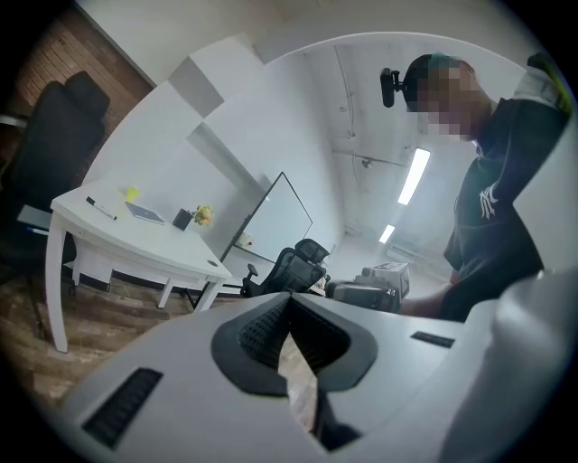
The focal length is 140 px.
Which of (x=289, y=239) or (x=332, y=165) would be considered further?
(x=332, y=165)

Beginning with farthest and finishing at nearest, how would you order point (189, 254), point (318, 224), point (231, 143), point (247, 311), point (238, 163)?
point (318, 224), point (238, 163), point (231, 143), point (189, 254), point (247, 311)

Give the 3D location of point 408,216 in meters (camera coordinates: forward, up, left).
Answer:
(3.017, 0.307, -3.239)

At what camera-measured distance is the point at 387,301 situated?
19.1cm

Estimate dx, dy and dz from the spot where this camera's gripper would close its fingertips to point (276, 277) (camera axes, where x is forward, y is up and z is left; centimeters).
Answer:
(105.2, -38.5, 12.6)

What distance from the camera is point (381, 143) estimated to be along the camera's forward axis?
185.5 centimetres

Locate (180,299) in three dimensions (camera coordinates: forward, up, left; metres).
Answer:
(1.112, -0.766, 1.168)

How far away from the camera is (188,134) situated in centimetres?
69.1

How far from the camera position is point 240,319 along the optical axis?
2.52 inches

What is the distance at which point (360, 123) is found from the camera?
176.7 centimetres

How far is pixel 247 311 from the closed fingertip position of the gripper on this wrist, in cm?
5.0

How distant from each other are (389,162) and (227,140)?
252.5 centimetres

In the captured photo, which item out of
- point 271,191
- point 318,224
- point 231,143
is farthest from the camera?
point 318,224

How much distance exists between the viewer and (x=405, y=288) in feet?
0.690

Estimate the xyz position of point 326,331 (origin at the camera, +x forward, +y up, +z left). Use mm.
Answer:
(67, -60, -21)

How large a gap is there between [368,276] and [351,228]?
5.578 metres

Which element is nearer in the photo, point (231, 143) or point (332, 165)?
point (231, 143)

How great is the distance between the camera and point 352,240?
5.561m

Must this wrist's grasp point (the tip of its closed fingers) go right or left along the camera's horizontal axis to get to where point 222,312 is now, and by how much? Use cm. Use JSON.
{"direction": "left", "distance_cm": 4.9}

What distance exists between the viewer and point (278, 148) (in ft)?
4.720

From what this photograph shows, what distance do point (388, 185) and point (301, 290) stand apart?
117.30 inches

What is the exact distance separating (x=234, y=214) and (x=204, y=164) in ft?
2.054

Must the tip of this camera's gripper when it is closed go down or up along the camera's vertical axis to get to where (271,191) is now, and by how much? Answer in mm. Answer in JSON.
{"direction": "up", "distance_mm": 432}

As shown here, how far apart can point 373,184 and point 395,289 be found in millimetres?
3432

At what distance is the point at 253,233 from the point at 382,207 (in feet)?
11.903

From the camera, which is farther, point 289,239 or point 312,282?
point 289,239

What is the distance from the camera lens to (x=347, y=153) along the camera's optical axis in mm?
2298
